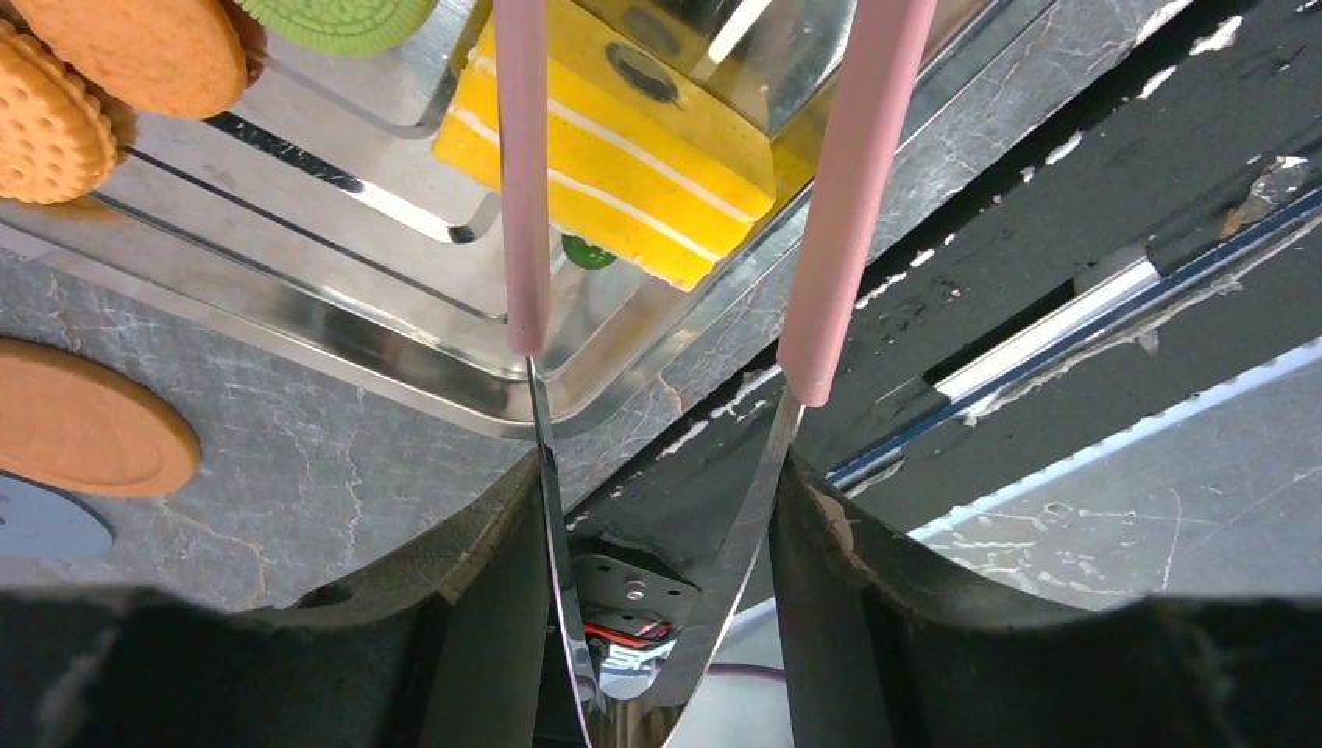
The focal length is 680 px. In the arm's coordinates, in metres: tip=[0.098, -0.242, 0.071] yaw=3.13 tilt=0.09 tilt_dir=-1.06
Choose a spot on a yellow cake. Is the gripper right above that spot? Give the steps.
Yellow cake: pixel (663, 179)
Where the gripper would land: (672, 298)
Gap right in the picture: about -0.001 m
Gap up in the picture: about 0.049 m
Picture right, in the arm's axes = (cos(yaw), sin(yaw)) = (cos(3.13), sin(3.13)) = (-1.000, 0.012)
Picture up, in the arm's axes = (-sin(yaw), cos(yaw)) = (-0.012, -1.000)
Move = gap right * picture right + gap up * picture up = -0.001 * (-1.000, 0.012) + 0.049 * (-0.012, -1.000) = (0.000, -0.049) m
Target = tip + move = (0.098, -0.242) + (0.000, -0.049) = (0.098, -0.291) m
Distance to move = sqrt(0.000^2 + (-0.049)^2) = 0.049 m
Lined up (within 0.02 m)? 0.049 >= 0.02, so no
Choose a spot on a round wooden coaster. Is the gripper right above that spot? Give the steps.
Round wooden coaster: pixel (94, 435)
Where the gripper would land: (672, 298)
Gap right in the picture: about -0.214 m
Gap up in the picture: about -0.071 m
Picture right, in the arm's axes = (cos(yaw), sin(yaw)) = (cos(3.13), sin(3.13)) = (-1.000, 0.012)
Picture up, in the arm's axes = (-sin(yaw), cos(yaw)) = (-0.012, -1.000)
Move = gap right * picture right + gap up * picture up = -0.214 * (-1.000, 0.012) + (-0.071) * (-0.012, -1.000) = (0.215, 0.068) m
Target = tip + move = (0.098, -0.242) + (0.215, 0.068) = (0.313, -0.174) m
Distance to move = sqrt(0.215^2 + 0.068^2) = 0.225 m
Lined up (within 0.02 m)? 0.225 >= 0.02, so no
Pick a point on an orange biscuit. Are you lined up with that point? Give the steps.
Orange biscuit: pixel (158, 50)
Where the gripper would land: (672, 298)
Gap right in the picture: about -0.107 m
Gap up in the picture: about 0.068 m
Picture right, in the arm's axes = (cos(yaw), sin(yaw)) = (cos(3.13), sin(3.13)) = (-1.000, 0.012)
Picture up, in the arm's axes = (-sin(yaw), cos(yaw)) = (-0.012, -1.000)
Move = gap right * picture right + gap up * picture up = -0.107 * (-1.000, 0.012) + 0.068 * (-0.012, -1.000) = (0.106, -0.069) m
Target = tip + move = (0.098, -0.242) + (0.106, -0.069) = (0.204, -0.311) m
Distance to move = sqrt(0.106^2 + (-0.069)^2) = 0.126 m
Lined up (within 0.02 m)? 0.126 >= 0.02, so no
